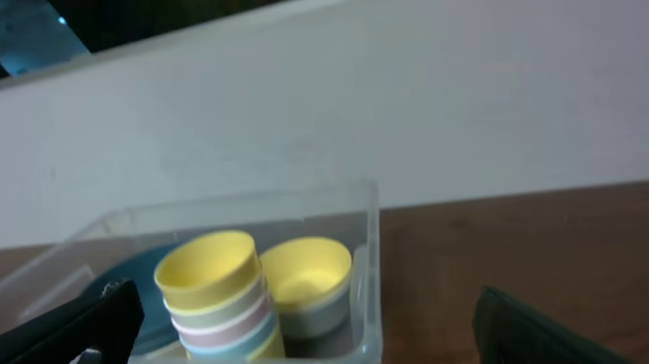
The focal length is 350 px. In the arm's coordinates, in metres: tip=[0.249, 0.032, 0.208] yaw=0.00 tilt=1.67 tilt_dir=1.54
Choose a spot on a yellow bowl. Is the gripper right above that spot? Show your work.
Yellow bowl: pixel (208, 270)
Where the gripper would land: below the picture
Offset right in the picture: about -0.096 m
Offset up in the picture: about 0.165 m
Picture right, in the arm's axes = (cos(yaw), sin(yaw)) = (cos(0.00), sin(0.00)) = (1.000, 0.000)
Picture up, in the arm's axes = (-sin(yaw), cos(yaw)) = (0.000, 1.000)
Move = offset right * picture right + offset up * picture up = -0.096 * (1.000, 0.000) + 0.165 * (0.000, 1.000) = (-0.096, 0.165) m
New position = tip + move = (0.249, 0.032) + (-0.096, 0.165) = (0.153, 0.197) m
Length of the move = sqrt((-0.096)^2 + 0.165^2) = 0.191 m
Lined up (within 0.02 m)? 0.191 >= 0.02, so no
